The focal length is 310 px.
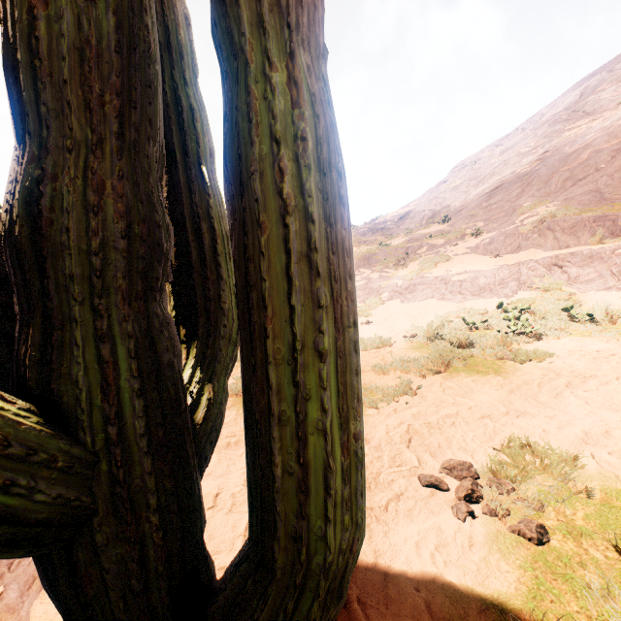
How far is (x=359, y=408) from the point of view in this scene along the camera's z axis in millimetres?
945

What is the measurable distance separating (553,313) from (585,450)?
266 inches

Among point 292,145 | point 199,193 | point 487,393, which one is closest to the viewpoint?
point 292,145

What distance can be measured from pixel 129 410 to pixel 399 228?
3246cm

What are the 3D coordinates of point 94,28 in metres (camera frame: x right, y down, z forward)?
(-0.65, -0.84, 0.93)

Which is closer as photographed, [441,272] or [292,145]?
[292,145]

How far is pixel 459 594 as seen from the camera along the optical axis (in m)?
1.40

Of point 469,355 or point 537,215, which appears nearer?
point 469,355

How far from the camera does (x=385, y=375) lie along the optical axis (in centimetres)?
496

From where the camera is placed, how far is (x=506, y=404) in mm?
3441

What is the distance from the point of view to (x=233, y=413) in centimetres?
405

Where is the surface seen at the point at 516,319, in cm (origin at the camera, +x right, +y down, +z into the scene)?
(531, 24, 800)

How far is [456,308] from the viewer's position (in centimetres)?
1114

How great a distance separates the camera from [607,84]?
25062 millimetres

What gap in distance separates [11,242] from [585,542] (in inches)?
112

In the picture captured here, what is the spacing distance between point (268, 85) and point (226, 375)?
4.22 feet

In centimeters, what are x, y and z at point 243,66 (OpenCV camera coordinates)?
(-19, -67, 85)

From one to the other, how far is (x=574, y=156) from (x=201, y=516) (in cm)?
2272

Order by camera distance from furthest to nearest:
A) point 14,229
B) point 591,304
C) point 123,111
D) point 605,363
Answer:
point 591,304 → point 605,363 → point 123,111 → point 14,229

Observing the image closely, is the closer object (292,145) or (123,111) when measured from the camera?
(292,145)

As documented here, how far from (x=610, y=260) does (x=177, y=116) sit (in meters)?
12.4

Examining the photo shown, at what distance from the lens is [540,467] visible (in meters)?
2.27

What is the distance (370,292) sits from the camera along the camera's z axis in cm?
1661
